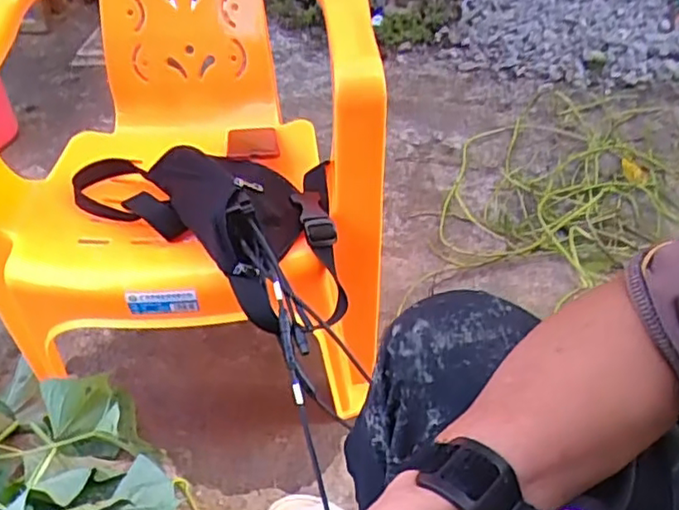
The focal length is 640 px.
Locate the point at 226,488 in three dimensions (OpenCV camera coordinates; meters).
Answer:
(-0.157, 0.324, 0.888)

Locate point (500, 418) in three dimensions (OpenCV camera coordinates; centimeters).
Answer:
(7.8, 7.9, 31.0)

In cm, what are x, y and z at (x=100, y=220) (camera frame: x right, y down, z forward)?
(-29.9, -4.3, 79.9)

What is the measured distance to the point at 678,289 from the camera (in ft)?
1.050

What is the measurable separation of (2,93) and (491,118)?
117.7 cm

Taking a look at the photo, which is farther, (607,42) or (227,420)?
(607,42)

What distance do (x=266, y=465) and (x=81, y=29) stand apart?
172.1 cm

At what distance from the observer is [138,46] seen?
95.7 cm

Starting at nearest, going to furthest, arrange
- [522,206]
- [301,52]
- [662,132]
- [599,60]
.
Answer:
[522,206]
[662,132]
[599,60]
[301,52]

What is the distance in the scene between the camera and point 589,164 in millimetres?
1314

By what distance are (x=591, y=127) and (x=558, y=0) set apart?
0.573m

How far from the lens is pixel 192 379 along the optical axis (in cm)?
103.8

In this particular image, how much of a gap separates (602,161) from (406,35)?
68.8cm

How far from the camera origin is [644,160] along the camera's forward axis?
1326 millimetres

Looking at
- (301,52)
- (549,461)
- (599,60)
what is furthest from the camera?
(301,52)

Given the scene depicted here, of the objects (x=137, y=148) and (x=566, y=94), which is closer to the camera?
(x=137, y=148)

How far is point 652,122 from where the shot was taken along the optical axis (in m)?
1.442

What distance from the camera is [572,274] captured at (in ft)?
3.765

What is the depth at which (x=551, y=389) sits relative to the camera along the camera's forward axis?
318 millimetres

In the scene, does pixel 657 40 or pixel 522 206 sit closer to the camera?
pixel 522 206

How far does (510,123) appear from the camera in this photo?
4.834ft

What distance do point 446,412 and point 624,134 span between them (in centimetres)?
122.0

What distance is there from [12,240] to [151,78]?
1.139ft
